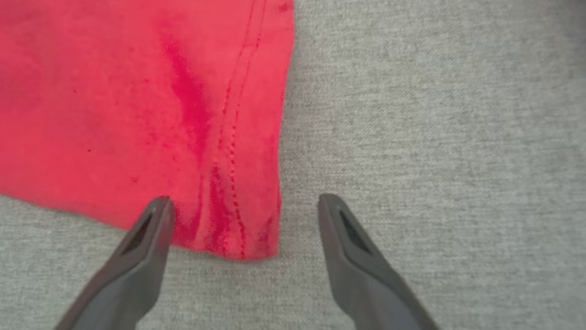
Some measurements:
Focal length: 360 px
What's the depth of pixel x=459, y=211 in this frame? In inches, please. about 4.7 inches
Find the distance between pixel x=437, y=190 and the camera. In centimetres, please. about 12.3 centimetres
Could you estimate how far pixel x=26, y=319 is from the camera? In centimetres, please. about 11.0 centimetres
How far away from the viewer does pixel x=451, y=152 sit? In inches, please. about 5.0 inches
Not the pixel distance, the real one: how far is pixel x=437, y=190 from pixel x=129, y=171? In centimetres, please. about 10.1 centimetres
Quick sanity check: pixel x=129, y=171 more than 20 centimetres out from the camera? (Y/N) N
